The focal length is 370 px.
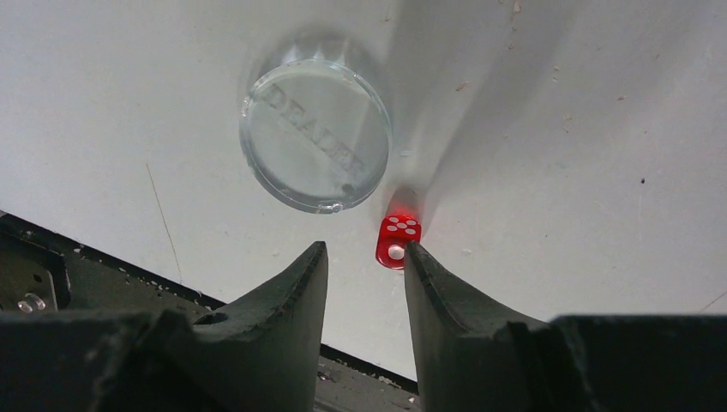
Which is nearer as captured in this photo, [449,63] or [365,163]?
[449,63]

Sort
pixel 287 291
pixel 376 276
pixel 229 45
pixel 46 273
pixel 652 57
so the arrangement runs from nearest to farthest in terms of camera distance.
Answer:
pixel 287 291
pixel 652 57
pixel 229 45
pixel 376 276
pixel 46 273

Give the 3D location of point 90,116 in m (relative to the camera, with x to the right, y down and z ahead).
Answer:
(-0.133, -0.043, 0.175)

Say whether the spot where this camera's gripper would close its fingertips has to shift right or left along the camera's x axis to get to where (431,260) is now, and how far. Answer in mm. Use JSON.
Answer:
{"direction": "right", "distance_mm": 22}

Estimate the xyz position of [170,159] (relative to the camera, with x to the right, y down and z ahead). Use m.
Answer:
(-0.095, -0.023, 0.177)

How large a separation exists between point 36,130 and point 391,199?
0.18m

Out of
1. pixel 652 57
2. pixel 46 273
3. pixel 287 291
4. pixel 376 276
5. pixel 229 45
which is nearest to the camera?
pixel 287 291

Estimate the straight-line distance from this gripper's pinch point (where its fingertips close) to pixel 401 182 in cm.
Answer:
3.3

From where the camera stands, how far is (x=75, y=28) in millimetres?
157

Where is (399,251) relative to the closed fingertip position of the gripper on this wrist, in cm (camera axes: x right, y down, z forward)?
(1.4, 0.1, 0.3)

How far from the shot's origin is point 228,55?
5.84 inches

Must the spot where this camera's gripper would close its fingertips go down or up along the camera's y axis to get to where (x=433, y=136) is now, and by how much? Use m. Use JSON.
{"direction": "up", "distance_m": 0.046}

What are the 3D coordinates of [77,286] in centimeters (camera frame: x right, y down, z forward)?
(-18.7, 5.2, 23.6)

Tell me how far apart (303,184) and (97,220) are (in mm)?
133

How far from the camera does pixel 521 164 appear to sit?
144mm

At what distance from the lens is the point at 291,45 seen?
14.1cm

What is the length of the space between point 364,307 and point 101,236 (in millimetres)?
158

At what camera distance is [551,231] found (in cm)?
15.4

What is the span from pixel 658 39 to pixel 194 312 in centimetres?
25.3

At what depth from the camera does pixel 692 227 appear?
14.1 cm

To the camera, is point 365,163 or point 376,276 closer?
point 365,163

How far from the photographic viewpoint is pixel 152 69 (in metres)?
0.16

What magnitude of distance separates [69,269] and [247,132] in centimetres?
17.3

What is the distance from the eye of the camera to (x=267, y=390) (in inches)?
2.50

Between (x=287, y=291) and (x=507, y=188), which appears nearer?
(x=287, y=291)

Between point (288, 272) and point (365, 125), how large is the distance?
67mm

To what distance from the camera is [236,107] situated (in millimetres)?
158
